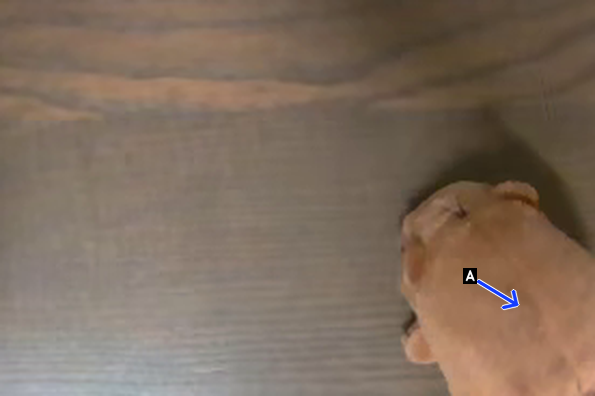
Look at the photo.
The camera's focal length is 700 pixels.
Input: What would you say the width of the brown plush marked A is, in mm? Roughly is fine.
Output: Roughly 78 mm.
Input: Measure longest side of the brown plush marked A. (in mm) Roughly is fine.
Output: About 110 mm, I think.
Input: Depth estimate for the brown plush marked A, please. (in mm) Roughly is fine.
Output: 282 mm from the camera.
